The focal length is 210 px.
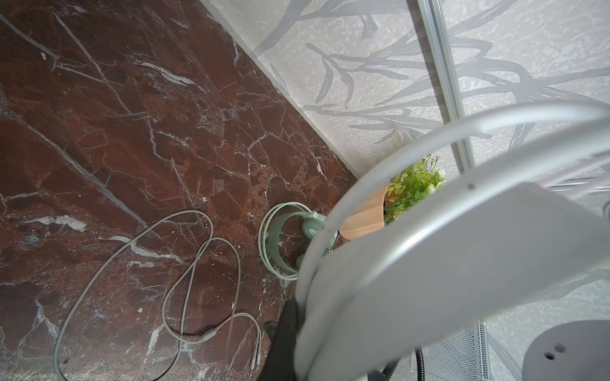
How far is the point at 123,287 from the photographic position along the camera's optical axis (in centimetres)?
32.9

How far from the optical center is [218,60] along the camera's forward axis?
484mm

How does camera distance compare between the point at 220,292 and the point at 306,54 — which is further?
the point at 306,54

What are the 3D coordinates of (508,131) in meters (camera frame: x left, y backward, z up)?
(-0.569, -0.594, 0.152)

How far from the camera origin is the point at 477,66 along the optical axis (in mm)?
477

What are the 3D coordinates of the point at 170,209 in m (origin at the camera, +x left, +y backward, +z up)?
(0.241, -0.385, -0.032)

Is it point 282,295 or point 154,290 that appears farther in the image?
point 282,295

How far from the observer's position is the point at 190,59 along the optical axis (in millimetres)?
436

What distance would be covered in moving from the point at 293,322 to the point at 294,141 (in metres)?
0.598

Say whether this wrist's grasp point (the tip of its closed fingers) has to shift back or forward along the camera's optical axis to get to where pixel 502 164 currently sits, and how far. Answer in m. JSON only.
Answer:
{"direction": "back", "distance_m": 0.045}

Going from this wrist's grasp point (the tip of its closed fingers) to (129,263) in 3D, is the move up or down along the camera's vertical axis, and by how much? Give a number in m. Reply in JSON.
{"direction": "down", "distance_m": 0.058}

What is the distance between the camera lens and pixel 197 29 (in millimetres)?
454

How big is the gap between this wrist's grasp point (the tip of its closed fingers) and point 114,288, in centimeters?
37.4

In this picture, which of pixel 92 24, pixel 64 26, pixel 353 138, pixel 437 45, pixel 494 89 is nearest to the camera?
pixel 64 26

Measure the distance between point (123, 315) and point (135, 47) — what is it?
41.2 centimetres

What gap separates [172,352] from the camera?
367 millimetres

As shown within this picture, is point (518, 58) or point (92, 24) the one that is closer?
point (92, 24)

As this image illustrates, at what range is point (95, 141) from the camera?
32.0 cm

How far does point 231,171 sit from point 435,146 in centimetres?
46.5

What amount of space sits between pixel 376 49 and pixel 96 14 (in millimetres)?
526

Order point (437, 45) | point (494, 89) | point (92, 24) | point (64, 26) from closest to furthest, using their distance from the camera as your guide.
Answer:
point (64, 26) → point (92, 24) → point (437, 45) → point (494, 89)

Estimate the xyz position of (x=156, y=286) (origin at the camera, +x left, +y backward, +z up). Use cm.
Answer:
(24.8, -36.0, -15.2)

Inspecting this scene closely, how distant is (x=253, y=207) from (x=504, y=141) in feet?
2.404

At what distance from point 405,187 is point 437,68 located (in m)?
0.317

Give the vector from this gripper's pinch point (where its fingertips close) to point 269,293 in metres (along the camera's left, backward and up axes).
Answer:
(0.083, -0.434, -0.189)

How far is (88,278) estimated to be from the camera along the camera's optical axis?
30.2 cm

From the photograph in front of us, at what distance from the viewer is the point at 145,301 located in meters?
0.347
